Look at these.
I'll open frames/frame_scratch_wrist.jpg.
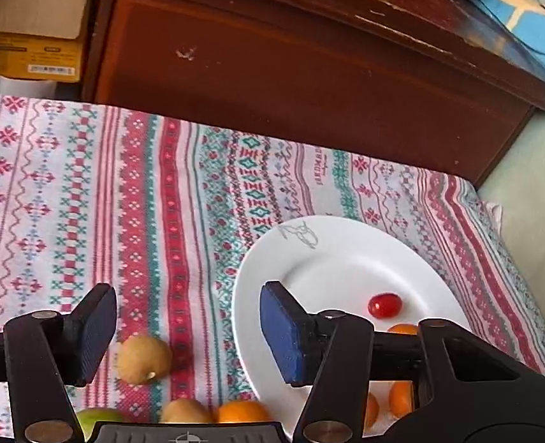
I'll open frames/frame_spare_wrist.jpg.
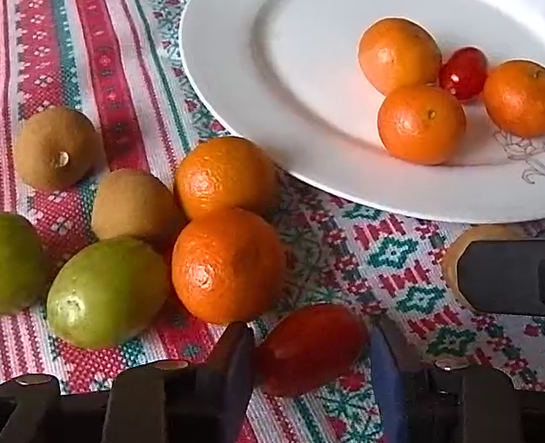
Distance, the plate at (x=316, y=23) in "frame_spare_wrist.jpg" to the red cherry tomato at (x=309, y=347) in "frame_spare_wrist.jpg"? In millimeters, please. About 168 mm
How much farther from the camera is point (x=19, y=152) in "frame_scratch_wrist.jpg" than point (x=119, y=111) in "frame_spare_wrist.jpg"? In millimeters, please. 75 mm
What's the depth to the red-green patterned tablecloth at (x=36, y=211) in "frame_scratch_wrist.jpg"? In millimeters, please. About 290 mm
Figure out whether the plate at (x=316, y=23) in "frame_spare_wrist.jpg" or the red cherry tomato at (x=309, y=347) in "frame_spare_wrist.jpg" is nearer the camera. The red cherry tomato
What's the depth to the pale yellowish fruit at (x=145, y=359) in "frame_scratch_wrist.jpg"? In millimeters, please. About 237 mm
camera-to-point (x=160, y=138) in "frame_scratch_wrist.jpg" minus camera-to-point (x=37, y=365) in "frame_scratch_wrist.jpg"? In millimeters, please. About 292 mm
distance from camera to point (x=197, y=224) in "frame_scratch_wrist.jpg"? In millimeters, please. About 339 mm
